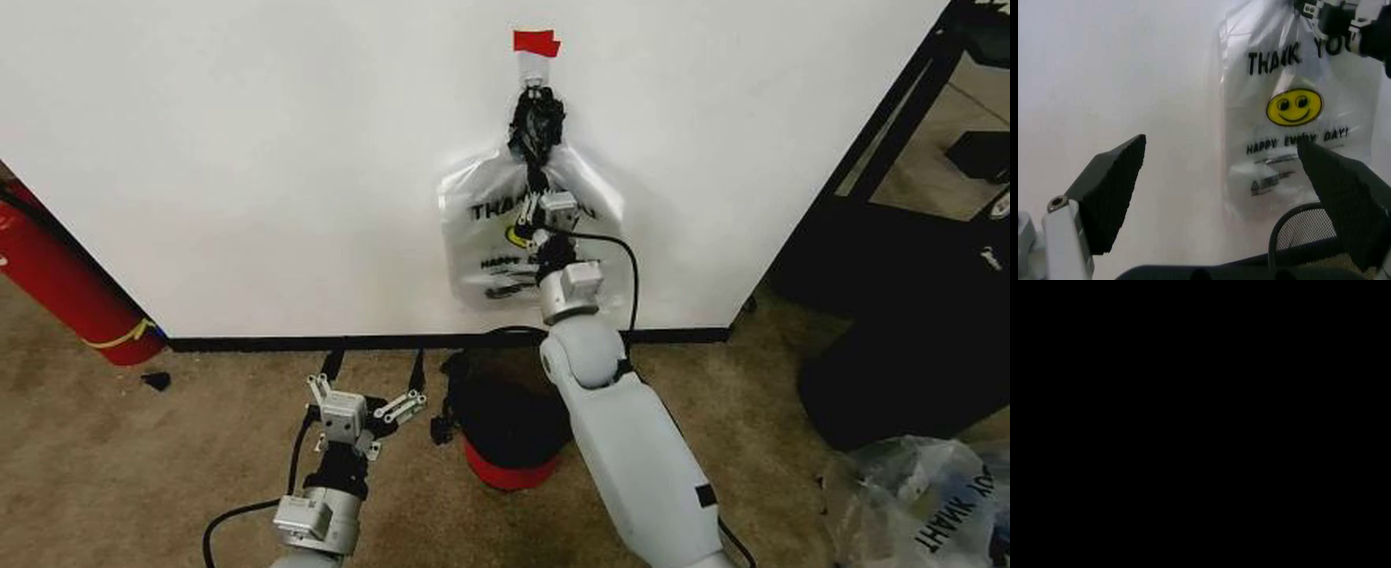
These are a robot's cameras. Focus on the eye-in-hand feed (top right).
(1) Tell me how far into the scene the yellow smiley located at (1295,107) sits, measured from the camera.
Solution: 38.9 cm
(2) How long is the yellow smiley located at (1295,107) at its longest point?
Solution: 11.6 cm
